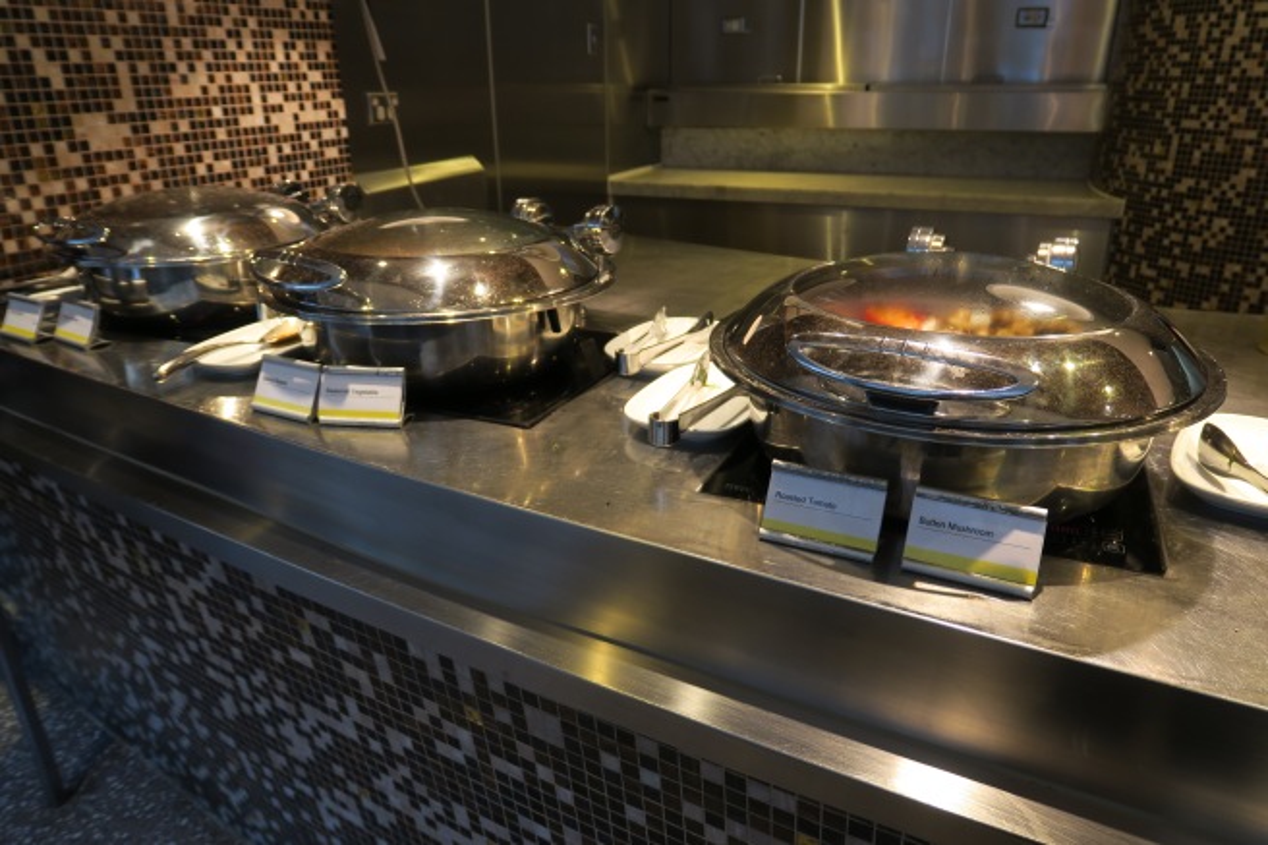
What's the real length of the label card at x=977, y=542, longest dimension?
=> 9.9 cm
What's your best estimate of how long the stainless steel chafing dish lid at x=965, y=349 is?
=> 37.4 cm
If I'm looking through this camera, how far away is the serving tongs at x=203, y=349?
=> 118.1 cm
